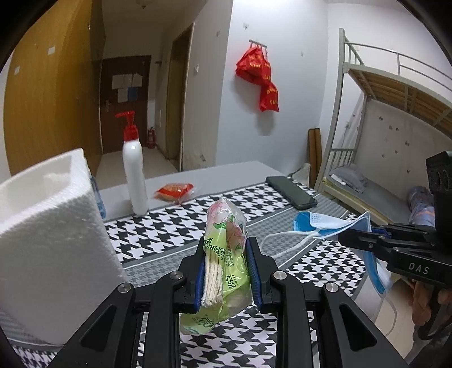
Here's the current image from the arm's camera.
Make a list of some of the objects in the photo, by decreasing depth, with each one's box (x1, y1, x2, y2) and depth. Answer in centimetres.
- red fire extinguisher: [148, 127, 156, 149], 328.1 cm
- brown door: [100, 55, 151, 154], 253.4 cm
- brown door: [165, 26, 192, 170], 216.4 cm
- gray pillow: [329, 165, 368, 193], 135.9 cm
- red plastic bag: [259, 82, 279, 112], 133.6 cm
- red plastic bag: [236, 46, 271, 85], 105.4 cm
- dark smartphone: [266, 176, 318, 210], 42.5 cm
- red plastic bag: [155, 183, 194, 203], 37.2 cm
- white pump bottle: [115, 111, 148, 216], 26.2 cm

